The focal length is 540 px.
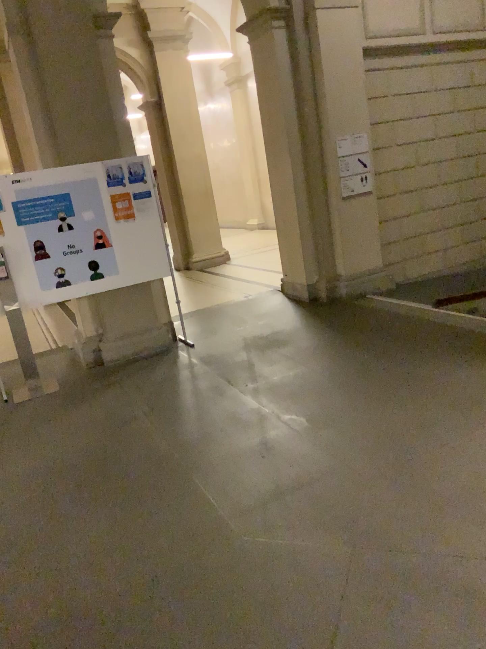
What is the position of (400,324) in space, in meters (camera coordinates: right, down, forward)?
(1.46, 0.07, 4.97)

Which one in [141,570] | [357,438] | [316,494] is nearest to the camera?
[141,570]

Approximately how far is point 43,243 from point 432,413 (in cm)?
367

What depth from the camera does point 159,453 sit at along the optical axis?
3.39 meters

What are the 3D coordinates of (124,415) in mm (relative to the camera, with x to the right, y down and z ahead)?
(-893, 745, 4066)

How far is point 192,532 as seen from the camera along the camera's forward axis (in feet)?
8.39

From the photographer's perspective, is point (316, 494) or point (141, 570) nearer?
point (141, 570)

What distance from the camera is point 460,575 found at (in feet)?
6.69

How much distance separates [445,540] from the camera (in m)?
2.23

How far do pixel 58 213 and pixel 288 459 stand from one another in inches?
128

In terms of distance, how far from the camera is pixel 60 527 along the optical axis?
2789 millimetres

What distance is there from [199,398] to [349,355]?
130cm

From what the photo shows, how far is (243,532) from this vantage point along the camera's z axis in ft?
8.16

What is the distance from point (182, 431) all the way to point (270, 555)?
1458 mm

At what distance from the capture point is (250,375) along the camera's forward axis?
4441mm

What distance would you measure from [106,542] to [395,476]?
1467 mm

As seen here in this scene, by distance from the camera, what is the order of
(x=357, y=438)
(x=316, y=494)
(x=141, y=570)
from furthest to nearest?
(x=357, y=438) > (x=316, y=494) > (x=141, y=570)

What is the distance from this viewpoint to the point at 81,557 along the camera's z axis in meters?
2.52

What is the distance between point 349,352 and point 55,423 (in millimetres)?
2438

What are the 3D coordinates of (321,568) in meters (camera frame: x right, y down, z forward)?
(0.33, 1.02, 2.19)

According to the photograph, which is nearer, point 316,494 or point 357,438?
point 316,494

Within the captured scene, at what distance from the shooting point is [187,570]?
231 cm
